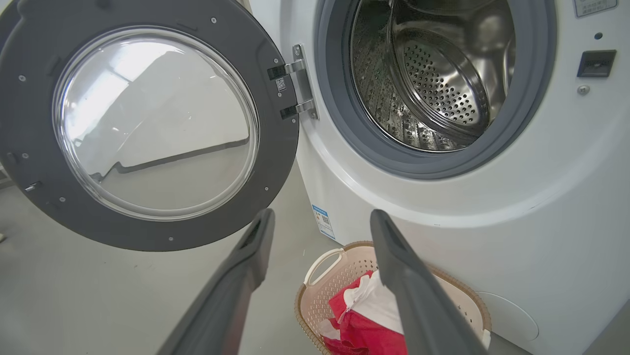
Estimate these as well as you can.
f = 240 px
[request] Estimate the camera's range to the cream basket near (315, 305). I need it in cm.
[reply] 49.7
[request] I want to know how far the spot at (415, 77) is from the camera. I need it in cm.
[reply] 67.3
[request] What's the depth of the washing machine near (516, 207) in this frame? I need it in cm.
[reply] 29.4
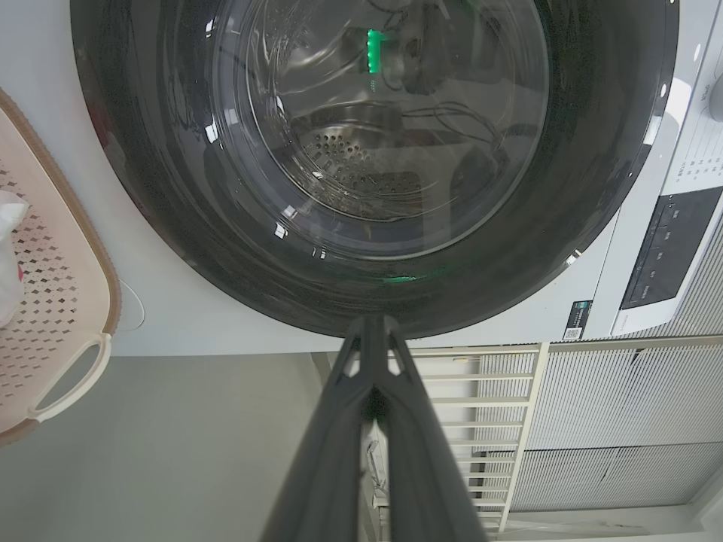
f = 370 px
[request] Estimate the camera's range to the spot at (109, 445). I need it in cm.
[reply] 59.1
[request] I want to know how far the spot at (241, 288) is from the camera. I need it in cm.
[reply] 39.9
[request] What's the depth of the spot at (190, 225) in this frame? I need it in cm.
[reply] 37.2
